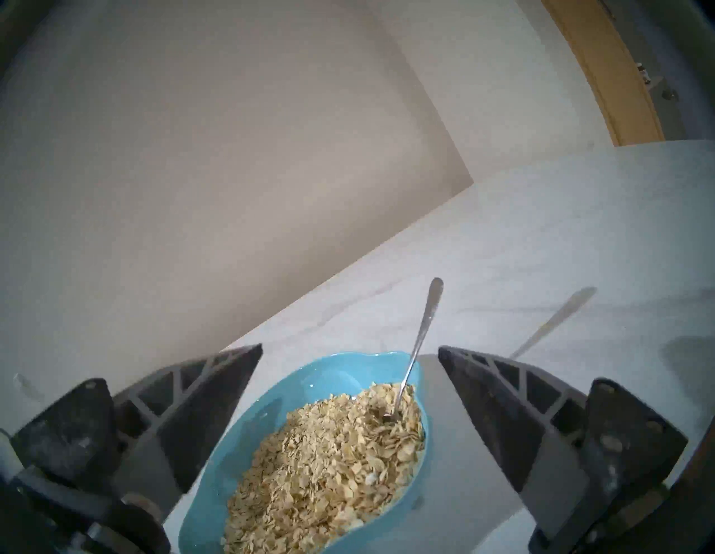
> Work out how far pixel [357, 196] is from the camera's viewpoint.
39.6 inches
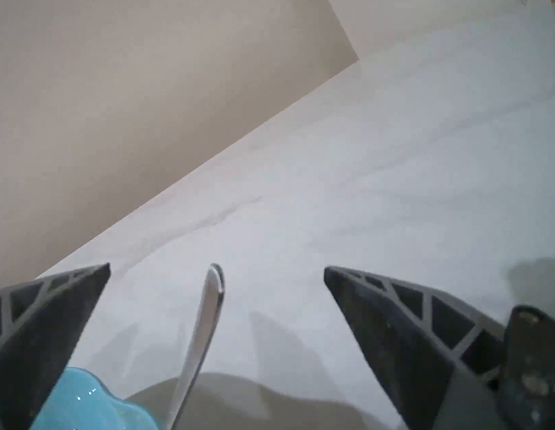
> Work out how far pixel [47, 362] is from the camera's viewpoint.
2.8 inches
